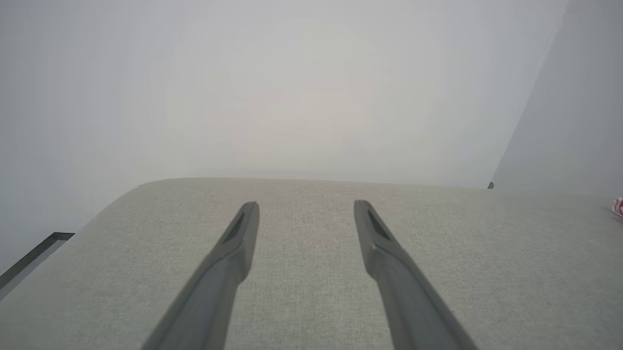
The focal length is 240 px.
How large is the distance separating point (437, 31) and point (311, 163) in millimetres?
415

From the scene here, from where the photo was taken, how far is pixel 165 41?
1.692ft

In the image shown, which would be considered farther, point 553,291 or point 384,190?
point 384,190

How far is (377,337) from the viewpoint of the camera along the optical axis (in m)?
0.196

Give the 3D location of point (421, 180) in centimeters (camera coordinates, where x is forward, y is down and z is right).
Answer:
(69.6, 1.7, 31.9)

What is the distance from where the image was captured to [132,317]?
0.204m

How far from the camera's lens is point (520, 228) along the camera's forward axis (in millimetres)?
335

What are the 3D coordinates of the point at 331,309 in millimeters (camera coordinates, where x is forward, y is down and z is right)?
(216, 125, 19)

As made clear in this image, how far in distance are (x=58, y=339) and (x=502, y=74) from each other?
0.864m

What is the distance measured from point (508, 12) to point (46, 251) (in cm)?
145.3

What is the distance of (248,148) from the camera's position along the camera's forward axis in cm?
64.0

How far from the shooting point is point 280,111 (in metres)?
0.597

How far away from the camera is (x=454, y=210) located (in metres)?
0.373

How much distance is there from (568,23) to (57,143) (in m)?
1.289

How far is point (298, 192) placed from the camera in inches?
16.21

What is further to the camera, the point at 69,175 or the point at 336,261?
the point at 69,175

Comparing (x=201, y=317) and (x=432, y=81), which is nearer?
(x=201, y=317)

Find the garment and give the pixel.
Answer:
(619, 206)
